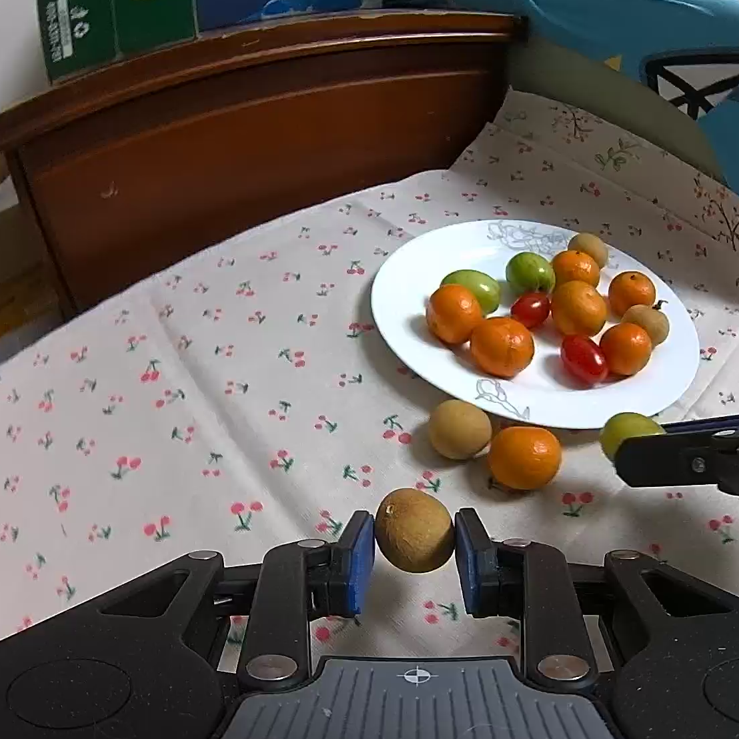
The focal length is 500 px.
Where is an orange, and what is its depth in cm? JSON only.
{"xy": [501, 346], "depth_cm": 24.5}
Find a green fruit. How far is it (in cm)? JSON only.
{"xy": [482, 285], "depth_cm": 28.0}
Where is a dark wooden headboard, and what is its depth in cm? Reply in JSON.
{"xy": [141, 162], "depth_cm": 30.5}
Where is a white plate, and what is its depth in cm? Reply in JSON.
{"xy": [541, 394], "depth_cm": 24.7}
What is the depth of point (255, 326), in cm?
29.1
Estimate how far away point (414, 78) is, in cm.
38.1
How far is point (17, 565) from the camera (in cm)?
17.3
